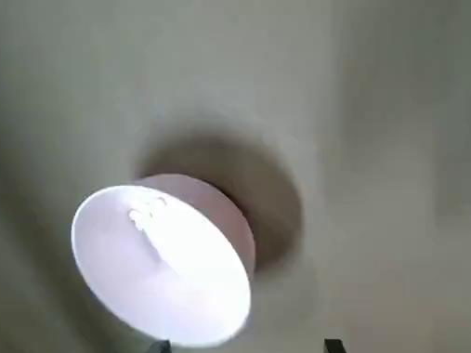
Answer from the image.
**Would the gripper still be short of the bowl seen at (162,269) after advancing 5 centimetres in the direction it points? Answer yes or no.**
Yes.

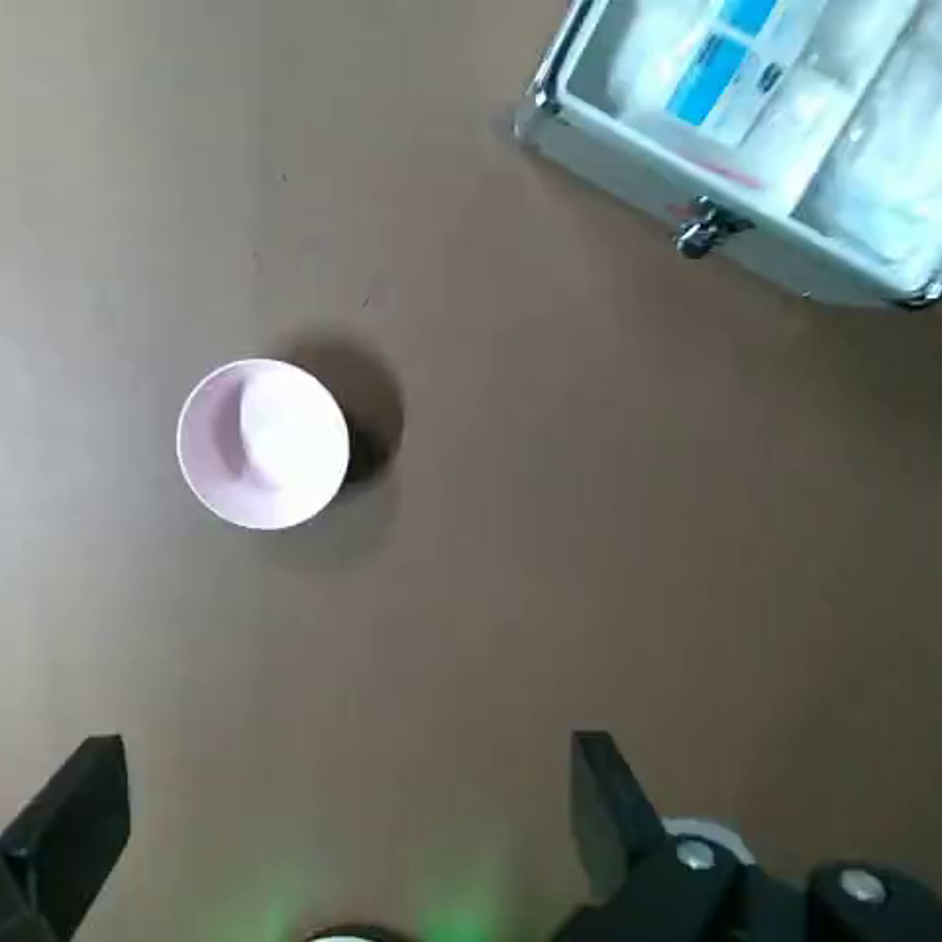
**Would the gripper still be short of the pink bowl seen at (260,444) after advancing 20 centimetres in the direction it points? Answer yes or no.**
Yes.

